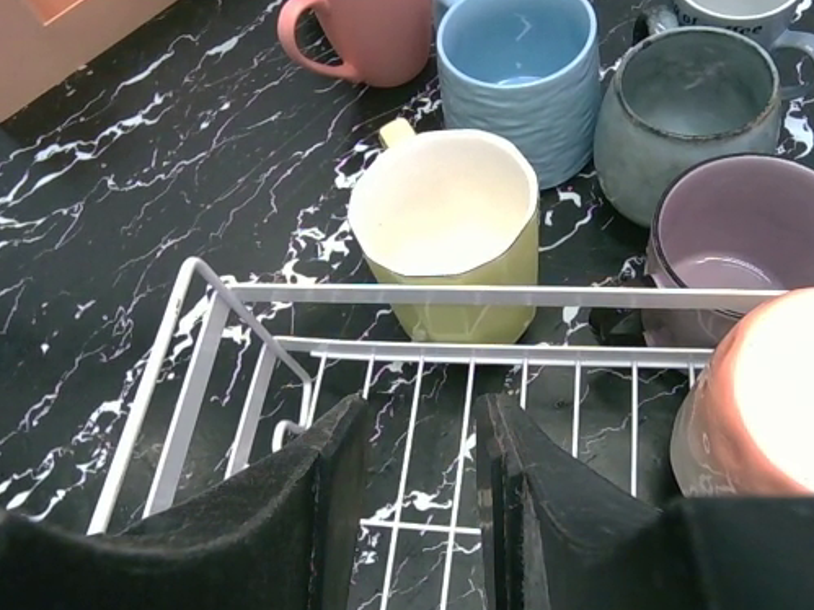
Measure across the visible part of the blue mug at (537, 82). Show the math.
Actual span ≈ 8.9 cm
Edge pixels: (441, 89), (599, 78)
Span in the image = √((599 - 441)² + (89 - 78)²) = 158 px
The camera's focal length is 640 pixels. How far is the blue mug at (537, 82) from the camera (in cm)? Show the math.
Depth = focal length × actual span / span in the image = 640 × 8.9 / 158 = 36.1 cm
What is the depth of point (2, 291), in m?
0.442
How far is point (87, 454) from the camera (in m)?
0.378
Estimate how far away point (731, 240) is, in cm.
33.8
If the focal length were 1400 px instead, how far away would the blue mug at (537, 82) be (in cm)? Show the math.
Depth = focal length × actual span / span in the image = 1400 × 8.9 / 158 = 78.9 cm
